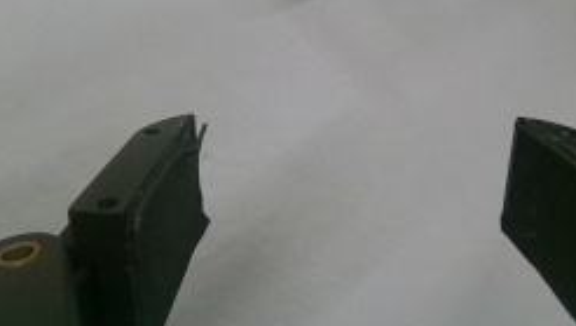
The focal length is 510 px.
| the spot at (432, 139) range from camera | 17 cm. |
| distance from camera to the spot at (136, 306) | 7 cm. |
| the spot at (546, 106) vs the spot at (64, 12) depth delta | 3 cm. |
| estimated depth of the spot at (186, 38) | 17 cm. |
